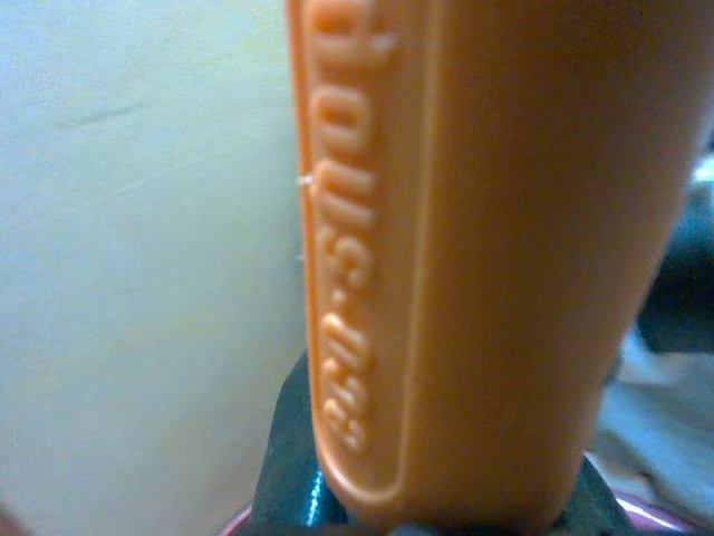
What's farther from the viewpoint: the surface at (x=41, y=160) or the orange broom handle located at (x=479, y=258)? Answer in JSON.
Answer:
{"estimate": "surface at (x=41, y=160)"}
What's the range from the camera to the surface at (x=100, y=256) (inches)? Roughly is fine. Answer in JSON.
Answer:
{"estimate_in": 17}
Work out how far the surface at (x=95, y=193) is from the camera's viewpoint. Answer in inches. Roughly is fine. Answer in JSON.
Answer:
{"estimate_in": 16}
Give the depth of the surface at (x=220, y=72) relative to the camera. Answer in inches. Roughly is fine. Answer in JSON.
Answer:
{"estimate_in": 19}
